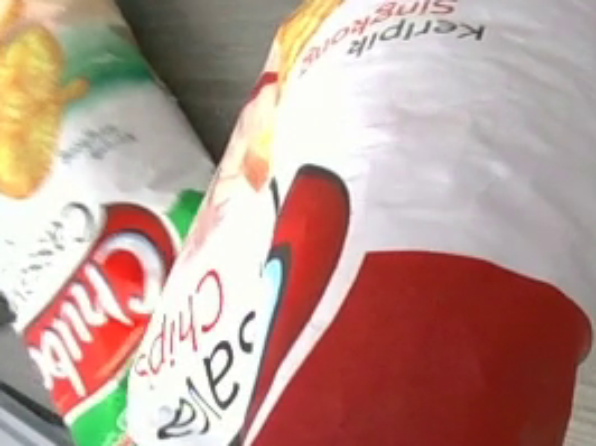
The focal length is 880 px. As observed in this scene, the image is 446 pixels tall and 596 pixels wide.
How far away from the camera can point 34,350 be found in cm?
42.6

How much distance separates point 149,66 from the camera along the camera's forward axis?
436 mm

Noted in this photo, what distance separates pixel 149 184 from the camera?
387 mm

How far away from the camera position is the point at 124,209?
384 mm

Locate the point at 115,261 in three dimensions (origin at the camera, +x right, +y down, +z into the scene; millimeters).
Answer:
(-78, 17, 379)

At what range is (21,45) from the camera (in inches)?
16.67

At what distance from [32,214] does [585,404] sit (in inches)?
9.99

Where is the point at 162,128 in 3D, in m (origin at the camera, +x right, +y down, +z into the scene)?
(-0.061, -0.042, 0.405)

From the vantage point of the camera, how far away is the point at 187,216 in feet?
1.246

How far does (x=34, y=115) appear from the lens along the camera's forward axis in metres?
0.411

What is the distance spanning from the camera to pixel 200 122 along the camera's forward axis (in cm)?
44.1

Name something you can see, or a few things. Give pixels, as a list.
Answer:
- red chips bag (471, 211)
